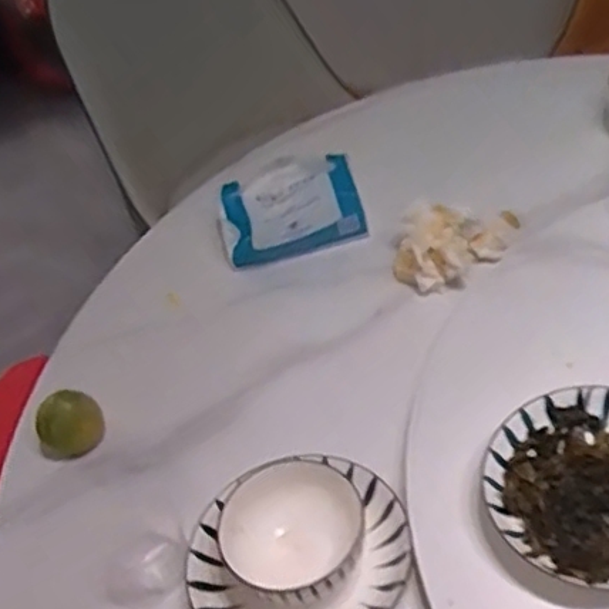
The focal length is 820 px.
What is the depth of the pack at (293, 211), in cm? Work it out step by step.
Endpoints: (220, 227), (357, 190)
Physical size ≈ 15.7 cm
Apparent size = sqrt((357 - 220)^2 + (227 - 190)^2) = 142 px
Depth = focal length * physical size / apparent size = 820 * 15.7 / 142 = 90.7 cm
